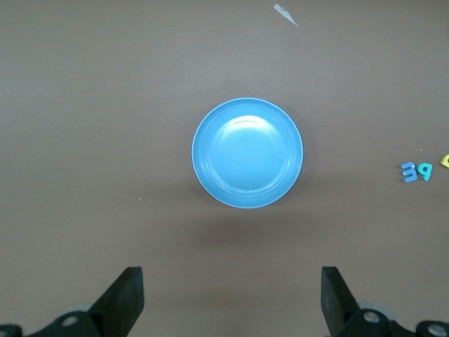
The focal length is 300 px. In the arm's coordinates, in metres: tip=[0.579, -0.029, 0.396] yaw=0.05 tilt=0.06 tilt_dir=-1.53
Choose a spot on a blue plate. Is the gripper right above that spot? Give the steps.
Blue plate: pixel (247, 143)
Spot straight below the gripper: (246, 161)
Offset right in the image: about 0.001 m
Offset up in the image: about 0.034 m
Image right, in the arm's axes = (cos(yaw), sin(yaw)) = (cos(0.05), sin(0.05)) = (0.999, 0.050)
Image up, in the arm's axes = (-sin(yaw), cos(yaw)) = (-0.050, 0.999)
Move = offset right * image right + offset up * image up = 0.001 * (0.999, 0.050) + 0.034 * (-0.050, 0.999) = (-0.001, 0.034) m
Goal = tip + move = (0.579, -0.029) + (-0.001, 0.034) = (0.578, 0.005) m
Length of the move = sqrt((-0.001)^2 + 0.034^2) = 0.034 m
Lined up (within 0.02 m)? 0.034 >= 0.02, so no
